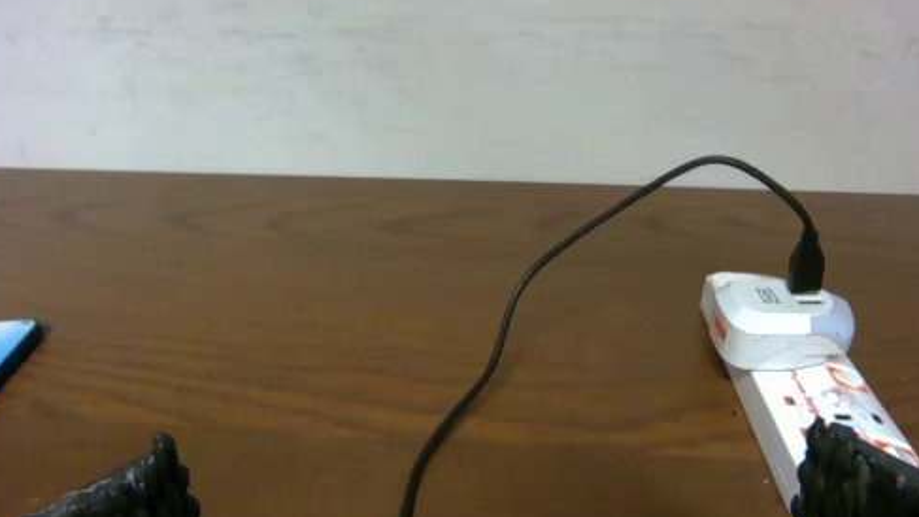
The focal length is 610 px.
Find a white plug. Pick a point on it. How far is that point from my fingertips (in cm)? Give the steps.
Where the fingertips would meet: at (482, 501), depth: about 9.5 cm
White plug: at (780, 329), depth: about 31.4 cm
Ahead = object depth - fingertip depth = 31.4 - 9.5 = 21.9 cm
Right of the fingertips: about 15.3 cm
Down from the fingertips: about -0.8 cm
Distance = sqrt(ahead^2 + right^2 + down^2) = sqrt(21.9^2 + 15.3^2 + (-0.8)^2) = 26.7 cm
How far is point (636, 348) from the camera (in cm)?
38.7
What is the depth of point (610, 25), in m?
0.54
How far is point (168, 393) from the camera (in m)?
0.35
